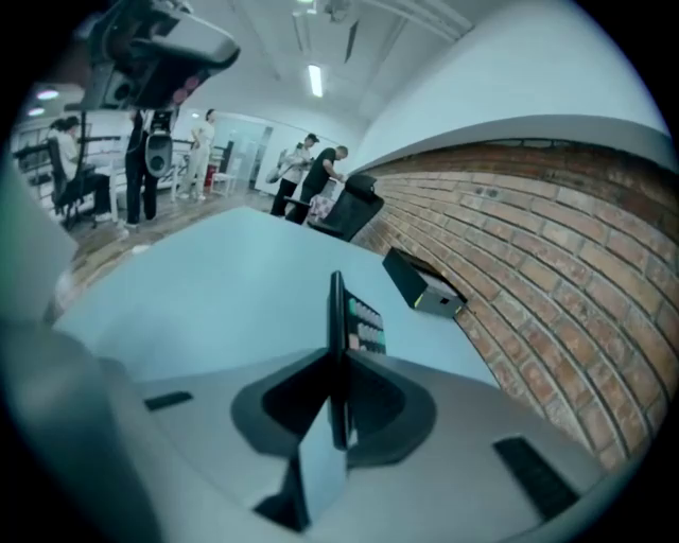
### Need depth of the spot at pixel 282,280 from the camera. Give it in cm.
It's about 28.2cm away.

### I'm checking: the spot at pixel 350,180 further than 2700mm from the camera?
No.

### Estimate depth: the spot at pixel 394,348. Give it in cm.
Maybe 24.9cm.

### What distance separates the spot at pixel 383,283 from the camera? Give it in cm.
45.3cm, roughly.

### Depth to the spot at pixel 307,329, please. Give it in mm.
216mm.

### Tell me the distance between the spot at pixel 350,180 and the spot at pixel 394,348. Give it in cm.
They're about 125.0cm apart.

